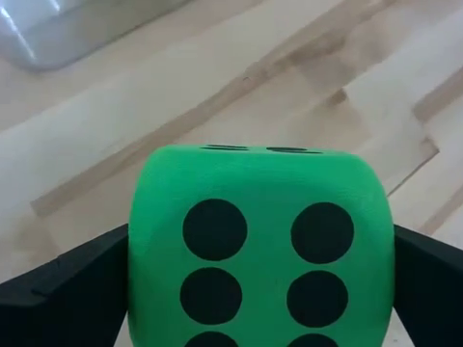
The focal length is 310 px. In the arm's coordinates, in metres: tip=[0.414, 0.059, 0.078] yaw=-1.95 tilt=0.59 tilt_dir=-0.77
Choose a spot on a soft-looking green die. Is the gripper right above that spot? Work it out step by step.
Soft-looking green die: pixel (260, 226)
Spot straight below the gripper: (259, 230)
Offset right in the image: about -0.009 m
Offset up in the image: about 0.001 m
Image right, in the arm's axes = (cos(yaw), sin(yaw)) = (cos(-1.95), sin(-1.95)) = (-0.370, -0.929)
Image up, in the arm's axes = (-sin(yaw), cos(yaw)) = (0.929, -0.370)
Move = offset right * image right + offset up * image up = -0.009 * (-0.370, -0.929) + 0.001 * (0.929, -0.370) = (0.004, 0.008) m
New position = tip + move = (0.414, 0.059) + (0.004, 0.008) = (0.418, 0.067) m
Distance to move = sqrt(0.004^2 + 0.008^2) = 0.009 m
Lined up (within 0.02 m)? 0.009 < 0.02, so yes
